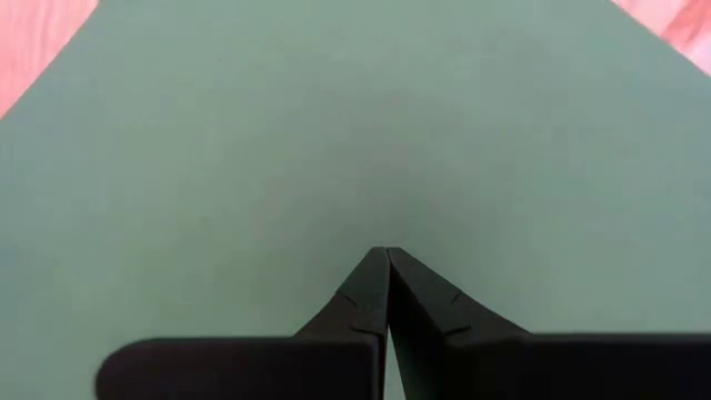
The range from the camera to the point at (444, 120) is 12.2 centimetres.
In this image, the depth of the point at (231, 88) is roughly 12.2 centimetres.
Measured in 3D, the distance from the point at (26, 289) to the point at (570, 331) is 18.9 centimetres.
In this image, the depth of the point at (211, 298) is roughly 12.0 centimetres.
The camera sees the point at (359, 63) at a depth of 12.2 centimetres.
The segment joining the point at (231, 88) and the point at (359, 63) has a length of 4.4 centimetres.
